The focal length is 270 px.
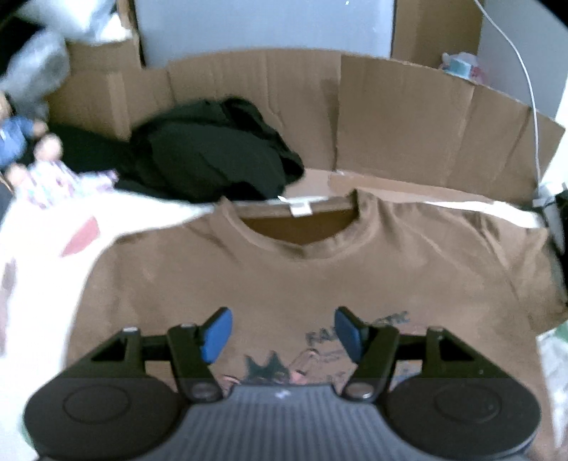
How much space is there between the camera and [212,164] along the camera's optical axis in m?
0.339

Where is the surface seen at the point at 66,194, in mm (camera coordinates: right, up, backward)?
(-432, 82, -387)

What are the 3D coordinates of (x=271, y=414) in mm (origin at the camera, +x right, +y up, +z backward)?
(-3, -40, -47)

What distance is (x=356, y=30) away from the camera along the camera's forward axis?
12.63 inches

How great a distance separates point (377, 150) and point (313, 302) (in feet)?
0.947

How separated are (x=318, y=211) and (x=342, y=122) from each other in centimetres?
16.5

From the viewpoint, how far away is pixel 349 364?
230 millimetres

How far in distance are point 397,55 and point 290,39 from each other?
1.203 ft

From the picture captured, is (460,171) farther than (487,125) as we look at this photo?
Yes

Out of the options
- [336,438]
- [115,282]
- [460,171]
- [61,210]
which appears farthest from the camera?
[460,171]

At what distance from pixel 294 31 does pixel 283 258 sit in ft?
1.177

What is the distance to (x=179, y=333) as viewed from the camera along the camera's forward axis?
85 millimetres

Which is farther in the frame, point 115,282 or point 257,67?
point 257,67

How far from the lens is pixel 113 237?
299 mm

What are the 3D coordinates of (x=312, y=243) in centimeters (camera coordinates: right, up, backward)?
(3.5, -1.6, -31.6)

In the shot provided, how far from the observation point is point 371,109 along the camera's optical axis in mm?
365

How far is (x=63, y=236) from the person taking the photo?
0.925 feet

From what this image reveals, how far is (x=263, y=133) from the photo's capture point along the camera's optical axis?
16.19 inches

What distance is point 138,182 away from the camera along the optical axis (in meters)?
0.382

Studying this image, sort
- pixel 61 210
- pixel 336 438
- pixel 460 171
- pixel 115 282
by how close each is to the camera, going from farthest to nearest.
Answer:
pixel 460 171 > pixel 61 210 > pixel 115 282 > pixel 336 438

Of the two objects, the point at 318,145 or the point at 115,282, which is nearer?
the point at 115,282

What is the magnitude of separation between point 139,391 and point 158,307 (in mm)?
244

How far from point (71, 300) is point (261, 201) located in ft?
0.978
